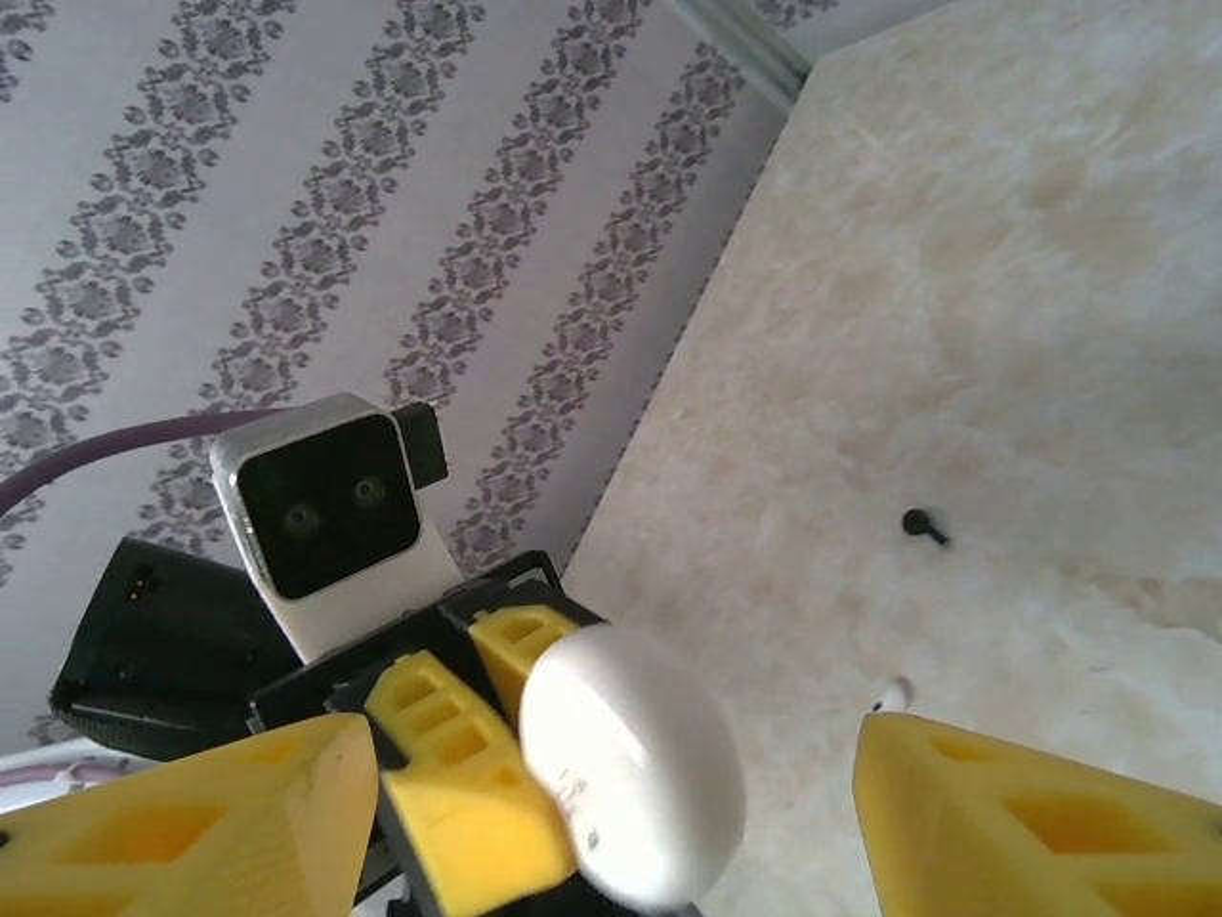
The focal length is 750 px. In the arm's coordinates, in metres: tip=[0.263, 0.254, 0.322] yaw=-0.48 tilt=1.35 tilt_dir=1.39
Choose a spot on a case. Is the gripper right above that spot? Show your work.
Case: at (631, 767)
Where the gripper would land: right of the picture
Gap right in the picture ≈ -0.021 m
Gap up in the picture ≈ 0.010 m
Picture right, in the arm's axes = (cos(yaw), sin(yaw)) = (cos(-0.48), sin(-0.48)) = (0.887, -0.462)
Picture up, in the arm's axes = (-sin(yaw), cos(yaw)) = (0.462, 0.887)
Move = gap right * picture right + gap up * picture up = -0.021 * (0.887, -0.462) + 0.010 * (0.462, 0.887) = (-0.014, 0.019) m
Target = tip + move = (0.263, 0.254) + (-0.014, 0.019) = (0.249, 0.273) m
Distance to move = sqrt((-0.014)^2 + 0.019^2) = 0.024 m
Lined up (within 0.02 m)? 0.024 >= 0.02, so no
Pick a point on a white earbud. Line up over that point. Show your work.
White earbud: at (892, 694)
Where the gripper would land: right of the picture
Gap right in the picture ≈ -0.137 m
Gap up in the picture ≈ 0.152 m
Picture right, in the arm's axes = (cos(yaw), sin(yaw)) = (cos(-0.48), sin(-0.48)) = (0.887, -0.462)
Picture up, in the arm's axes = (-sin(yaw), cos(yaw)) = (0.462, 0.887)
Move = gap right * picture right + gap up * picture up = -0.137 * (0.887, -0.462) + 0.152 * (0.462, 0.887) = (-0.051, 0.198) m
Target = tip + move = (0.263, 0.254) + (-0.051, 0.198) = (0.212, 0.452) m
Distance to move = sqrt((-0.051)^2 + 0.198^2) = 0.204 m
Lined up already (within 0.02 m)? 0.204 >= 0.02, so no
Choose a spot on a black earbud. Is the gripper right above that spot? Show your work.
Black earbud: at (927, 526)
Where the gripper would land: right of the picture
Gap right in the picture ≈ -0.081 m
Gap up in the picture ≈ 0.232 m
Picture right, in the arm's axes = (cos(yaw), sin(yaw)) = (cos(-0.48), sin(-0.48)) = (0.887, -0.462)
Picture up, in the arm's axes = (-sin(yaw), cos(yaw)) = (0.462, 0.887)
Move = gap right * picture right + gap up * picture up = -0.081 * (0.887, -0.462) + 0.232 * (0.462, 0.887) = (0.035, 0.243) m
Target = tip + move = (0.263, 0.254) + (0.035, 0.243) = (0.298, 0.497) m
Distance to move = sqrt(0.035^2 + 0.243^2) = 0.246 m
Lined up (within 0.02 m)? 0.246 >= 0.02, so no
